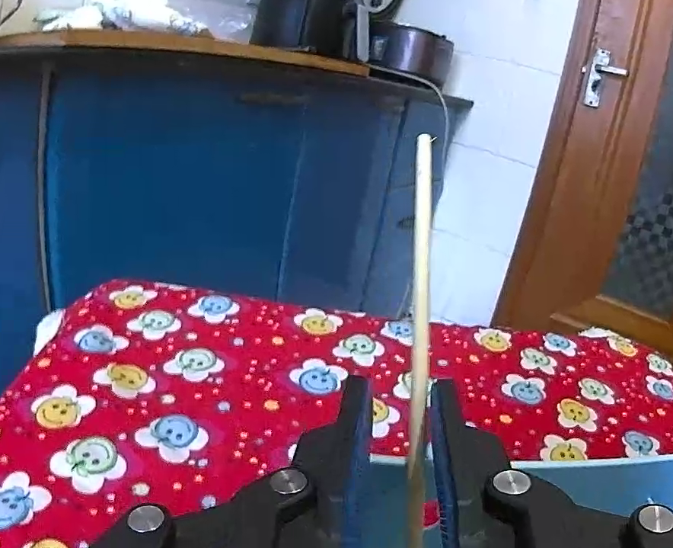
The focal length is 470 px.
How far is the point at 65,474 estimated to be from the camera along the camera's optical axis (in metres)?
0.198

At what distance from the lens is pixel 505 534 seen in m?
0.067

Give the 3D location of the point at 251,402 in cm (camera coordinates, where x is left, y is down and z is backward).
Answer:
(5.5, 8.0, -28.6)

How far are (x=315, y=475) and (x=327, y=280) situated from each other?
3.276ft

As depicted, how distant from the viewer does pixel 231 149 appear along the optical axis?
0.672m

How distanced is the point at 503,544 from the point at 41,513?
0.705 feet

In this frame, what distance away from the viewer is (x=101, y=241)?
53.8 centimetres

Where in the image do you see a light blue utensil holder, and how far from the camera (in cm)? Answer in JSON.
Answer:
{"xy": [629, 483], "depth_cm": 13.0}

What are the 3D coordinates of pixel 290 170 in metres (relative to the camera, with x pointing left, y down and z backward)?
(0.083, -0.180, -0.811)

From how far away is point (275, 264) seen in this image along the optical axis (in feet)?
2.906

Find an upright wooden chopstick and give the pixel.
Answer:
[420,281]

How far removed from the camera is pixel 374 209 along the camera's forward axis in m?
1.148

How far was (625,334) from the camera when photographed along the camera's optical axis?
1.251m

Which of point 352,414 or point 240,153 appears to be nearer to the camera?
point 352,414

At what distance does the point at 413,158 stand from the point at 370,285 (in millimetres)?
367

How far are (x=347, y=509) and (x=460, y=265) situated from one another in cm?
151.0

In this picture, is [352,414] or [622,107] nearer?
[352,414]

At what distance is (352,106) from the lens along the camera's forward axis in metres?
0.888

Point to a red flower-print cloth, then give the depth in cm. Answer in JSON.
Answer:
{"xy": [150, 434], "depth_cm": 24.1}

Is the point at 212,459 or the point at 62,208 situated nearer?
the point at 212,459
